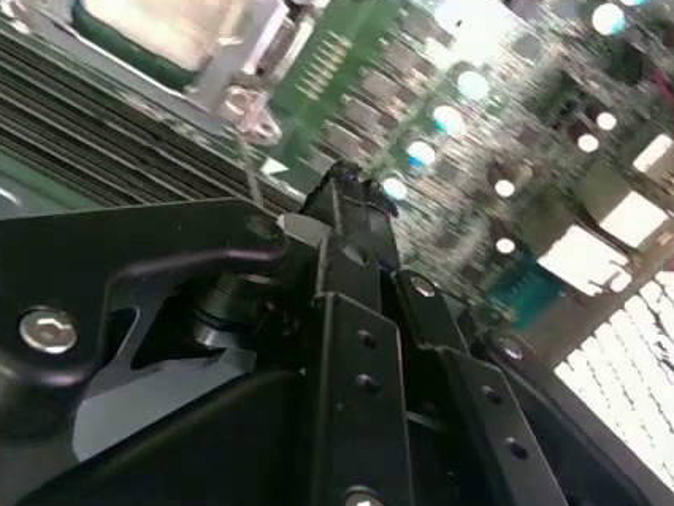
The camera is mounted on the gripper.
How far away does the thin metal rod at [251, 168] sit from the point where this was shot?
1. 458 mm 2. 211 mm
2.

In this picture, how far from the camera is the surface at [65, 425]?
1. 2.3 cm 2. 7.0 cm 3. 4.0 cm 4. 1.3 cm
2.

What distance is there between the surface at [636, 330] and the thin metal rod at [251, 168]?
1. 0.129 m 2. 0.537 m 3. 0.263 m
1.

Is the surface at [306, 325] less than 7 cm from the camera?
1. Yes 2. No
2.

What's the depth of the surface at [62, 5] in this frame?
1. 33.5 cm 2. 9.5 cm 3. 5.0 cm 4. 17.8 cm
4.

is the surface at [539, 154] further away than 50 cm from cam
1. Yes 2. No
2.

